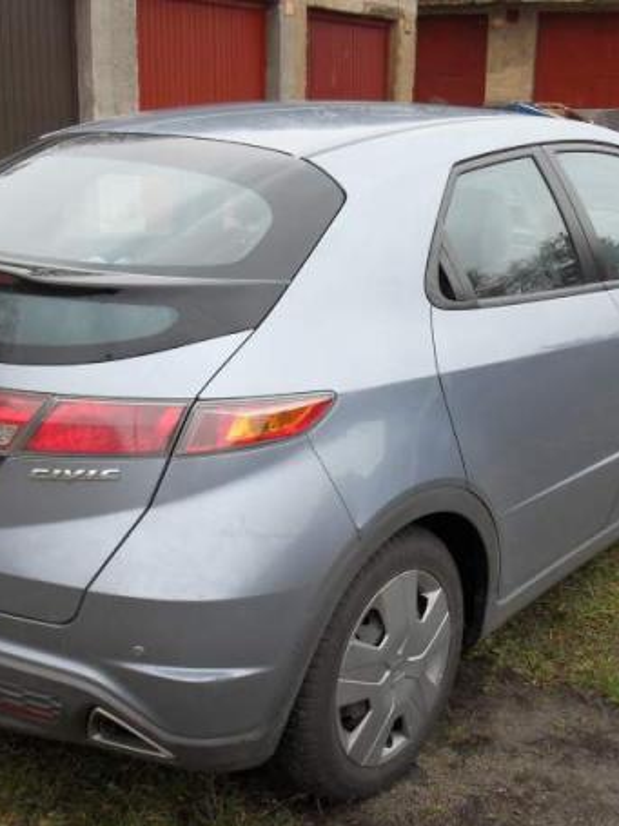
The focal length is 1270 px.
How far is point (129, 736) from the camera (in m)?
2.492
